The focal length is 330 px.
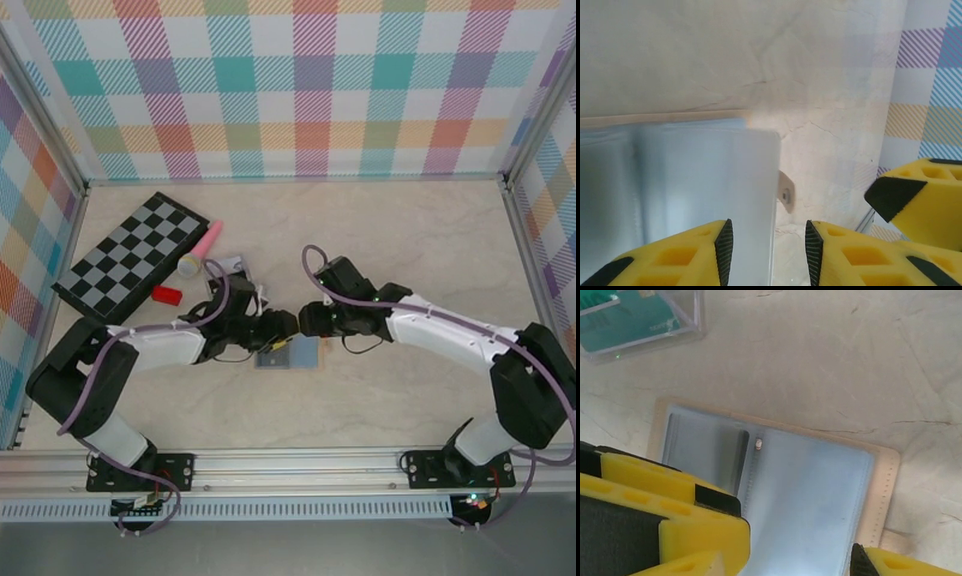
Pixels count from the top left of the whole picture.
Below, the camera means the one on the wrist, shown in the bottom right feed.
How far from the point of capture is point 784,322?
0.192 meters

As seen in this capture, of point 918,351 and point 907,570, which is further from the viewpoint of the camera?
point 918,351

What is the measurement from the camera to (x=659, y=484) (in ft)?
0.451

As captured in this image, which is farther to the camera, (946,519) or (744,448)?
(744,448)

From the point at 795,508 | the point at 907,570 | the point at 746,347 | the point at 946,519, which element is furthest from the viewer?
the point at 746,347

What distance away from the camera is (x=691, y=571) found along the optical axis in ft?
0.248

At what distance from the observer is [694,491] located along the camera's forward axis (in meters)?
0.141

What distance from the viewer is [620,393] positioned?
9.64 inches

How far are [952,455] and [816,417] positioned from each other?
0.234ft

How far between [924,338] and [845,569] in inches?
4.93

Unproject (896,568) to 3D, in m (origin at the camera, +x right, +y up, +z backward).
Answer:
(0.029, -0.031, -0.074)

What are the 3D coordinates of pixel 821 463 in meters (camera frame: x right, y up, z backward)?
(0.027, -0.017, -0.175)

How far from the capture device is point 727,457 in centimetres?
19.9

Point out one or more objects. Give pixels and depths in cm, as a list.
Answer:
- small snap stud [759,443]: 19.2 cm

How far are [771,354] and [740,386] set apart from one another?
28 mm

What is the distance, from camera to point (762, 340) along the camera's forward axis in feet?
0.650

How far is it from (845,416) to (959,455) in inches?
2.32

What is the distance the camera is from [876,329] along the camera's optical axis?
171 mm
